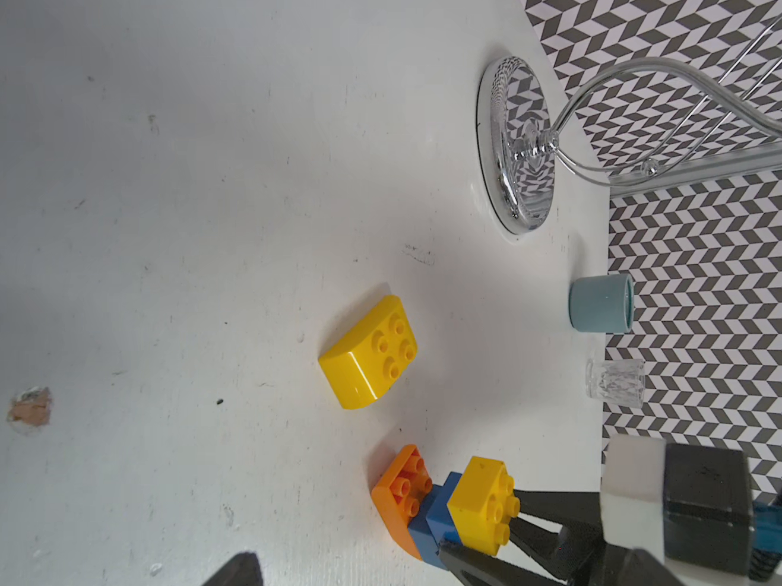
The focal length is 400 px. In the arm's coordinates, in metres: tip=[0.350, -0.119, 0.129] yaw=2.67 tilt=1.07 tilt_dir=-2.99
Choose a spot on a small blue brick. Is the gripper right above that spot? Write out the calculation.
Small blue brick: pixel (440, 522)
Where the gripper would land: (183, 479)
Error right in the picture ≈ 0.119 m
Error up in the picture ≈ -0.042 m
Picture right, in the arm's axes = (cos(yaw), sin(yaw)) = (cos(2.67), sin(2.67)) = (-0.891, 0.454)
Picture up, in the arm's axes = (-sin(yaw), cos(yaw)) = (-0.454, -0.891)
Move = error right × picture right + error up × picture up = 0.119 × (-0.891, 0.454) + (-0.042) × (-0.454, -0.891) = (-0.087, 0.091) m
Goal = tip + move = (0.350, -0.119) + (-0.087, 0.091) = (0.263, -0.028) m
Length of the move = √((-0.087)² + 0.091²) = 0.126 m
Lined up (within 0.02 m)? 0.126 ≥ 0.02, so no
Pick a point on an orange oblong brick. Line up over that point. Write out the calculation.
Orange oblong brick: pixel (404, 484)
Where the gripper would land: (183, 479)
Error right in the picture ≈ 0.121 m
Error up in the picture ≈ -0.027 m
Picture right, in the arm's axes = (cos(yaw), sin(yaw)) = (cos(2.67), sin(2.67)) = (-0.891, 0.454)
Picture up, in the arm's axes = (-sin(yaw), cos(yaw)) = (-0.454, -0.891)
Move = error right × picture right + error up × picture up = 0.121 × (-0.891, 0.454) + (-0.027) × (-0.454, -0.891) = (-0.096, 0.079) m
Goal = tip + move = (0.350, -0.119) + (-0.096, 0.079) = (0.254, -0.040) m
Length of the move = √((-0.096)² + 0.079²) = 0.124 m
Lined up before moving (within 0.02 m)? 0.124 ≥ 0.02, so no
